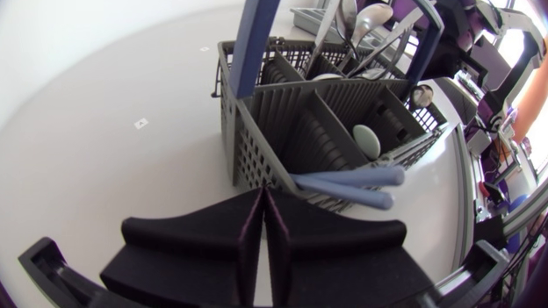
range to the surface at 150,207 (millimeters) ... 171
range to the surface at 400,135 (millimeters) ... 191
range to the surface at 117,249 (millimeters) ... 134
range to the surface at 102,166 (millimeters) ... 177
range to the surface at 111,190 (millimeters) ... 166
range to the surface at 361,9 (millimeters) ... 986
